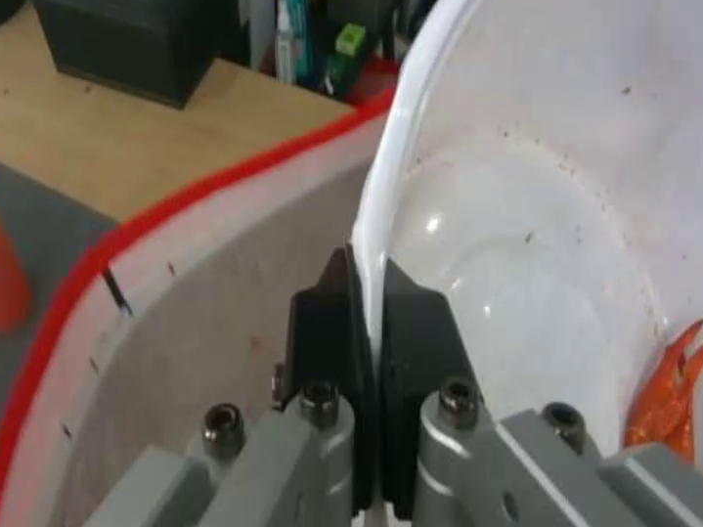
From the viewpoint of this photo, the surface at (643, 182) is 0.215m away.
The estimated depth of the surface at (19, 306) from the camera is 0.443m.
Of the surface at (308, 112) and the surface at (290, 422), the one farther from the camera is the surface at (308, 112).
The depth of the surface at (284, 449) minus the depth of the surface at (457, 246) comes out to -0.120m.
